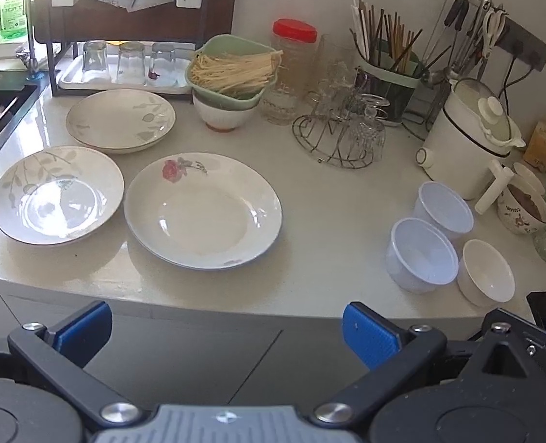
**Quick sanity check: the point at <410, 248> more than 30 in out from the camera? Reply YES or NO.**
NO.

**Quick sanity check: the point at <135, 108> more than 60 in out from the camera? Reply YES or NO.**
NO.

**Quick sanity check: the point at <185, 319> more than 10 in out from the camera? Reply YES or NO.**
YES.

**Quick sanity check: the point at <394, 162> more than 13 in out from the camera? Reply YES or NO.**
YES.

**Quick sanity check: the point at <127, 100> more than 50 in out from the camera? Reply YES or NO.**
NO.

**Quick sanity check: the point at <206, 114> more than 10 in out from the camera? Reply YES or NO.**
YES.

